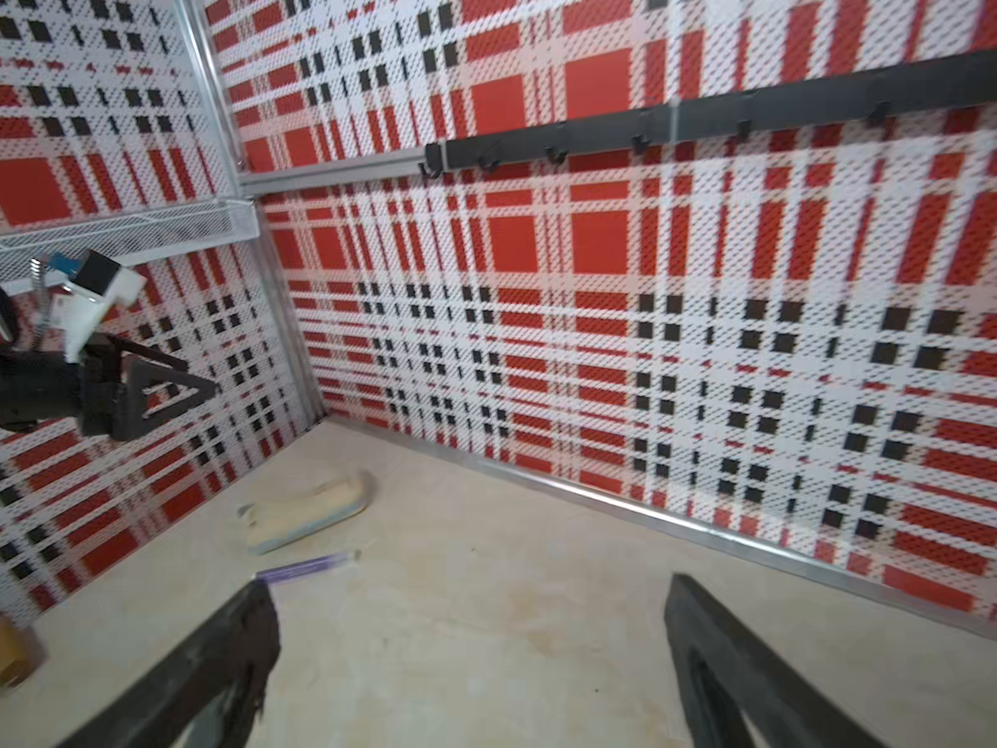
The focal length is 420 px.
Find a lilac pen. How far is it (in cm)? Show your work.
Location: (302, 567)
Endpoints: (256, 579), (359, 555)
Size in the image = √((359 − 256)² + (579 − 555)²) = 106 px
True size ≈ 13.7 cm
Depth = focal length × true size / size in the image = 420 × 13.7 / 106 = 54.3 cm
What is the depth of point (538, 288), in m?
0.56
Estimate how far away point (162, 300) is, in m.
0.69
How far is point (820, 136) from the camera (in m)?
0.35
